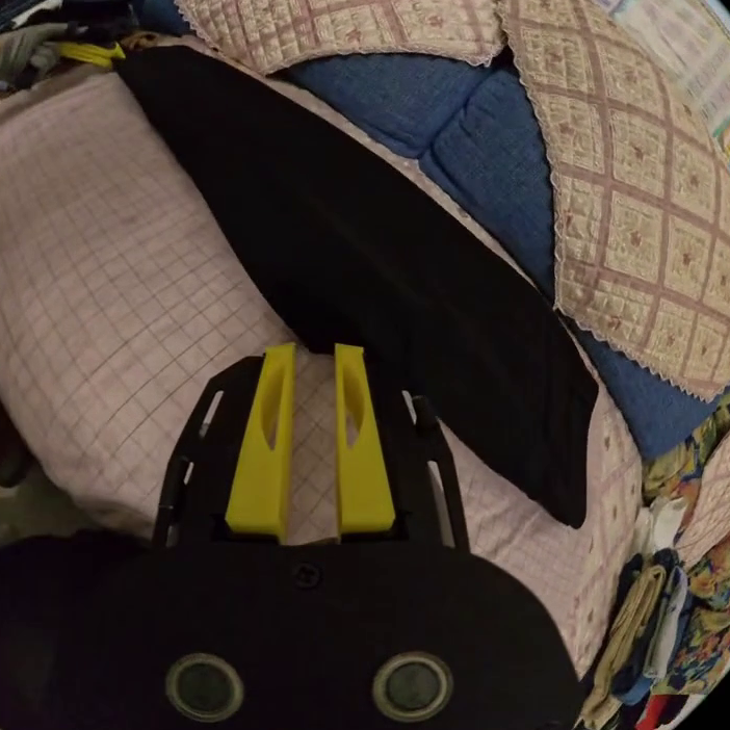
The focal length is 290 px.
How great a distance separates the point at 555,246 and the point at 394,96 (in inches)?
19.75

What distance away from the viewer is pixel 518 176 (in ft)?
1.688

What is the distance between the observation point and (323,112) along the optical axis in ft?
1.807

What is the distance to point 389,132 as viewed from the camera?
0.578 m

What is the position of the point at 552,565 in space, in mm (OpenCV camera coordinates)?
(321, 331, 370)

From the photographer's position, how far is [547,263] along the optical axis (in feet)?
1.939

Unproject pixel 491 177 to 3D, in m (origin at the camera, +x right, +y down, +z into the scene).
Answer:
(0.297, -0.415, 0.551)

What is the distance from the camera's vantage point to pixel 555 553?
1.252 ft

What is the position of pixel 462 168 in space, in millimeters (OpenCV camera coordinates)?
(242, -454, 581)

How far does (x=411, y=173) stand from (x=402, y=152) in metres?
0.079

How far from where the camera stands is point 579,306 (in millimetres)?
600

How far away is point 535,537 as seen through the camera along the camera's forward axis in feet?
1.212

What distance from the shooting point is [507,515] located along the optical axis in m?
0.355

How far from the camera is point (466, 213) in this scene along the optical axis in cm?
64.3
